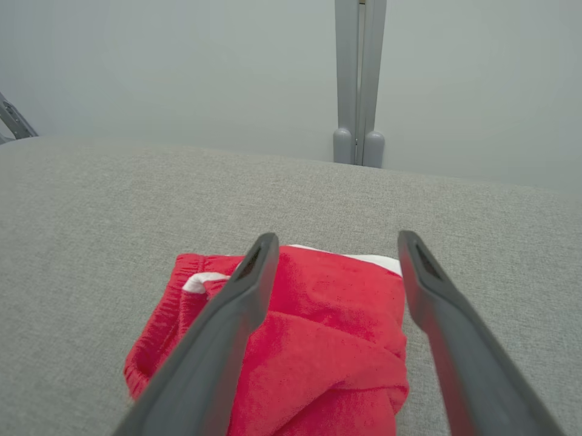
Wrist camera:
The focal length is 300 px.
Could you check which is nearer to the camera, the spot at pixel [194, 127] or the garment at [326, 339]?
The garment at [326, 339].

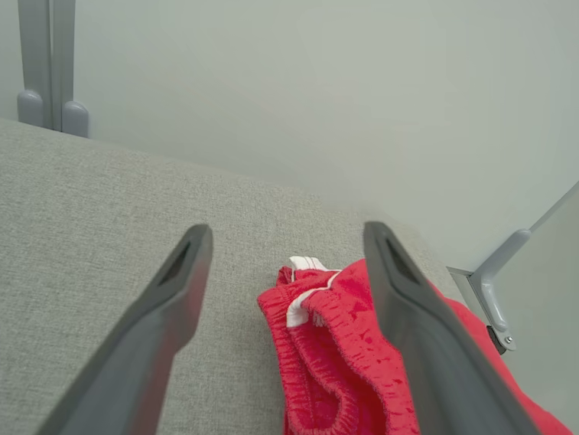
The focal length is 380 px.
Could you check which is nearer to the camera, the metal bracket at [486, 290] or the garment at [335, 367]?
The garment.

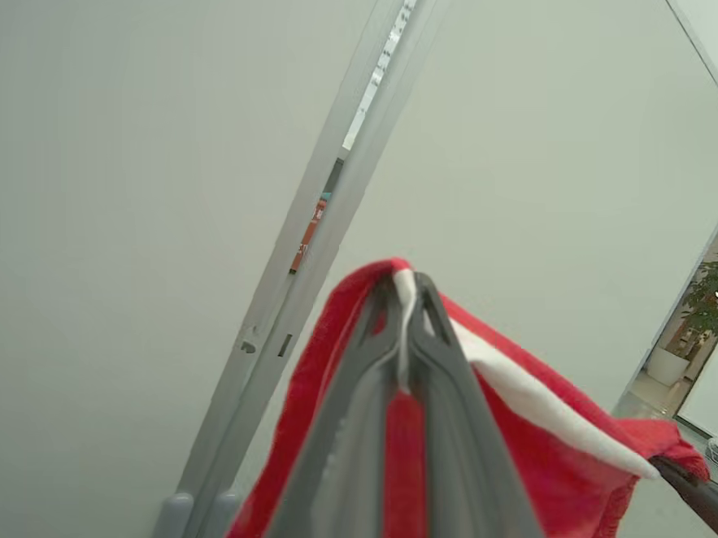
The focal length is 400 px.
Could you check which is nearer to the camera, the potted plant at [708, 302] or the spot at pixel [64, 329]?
The spot at pixel [64, 329].

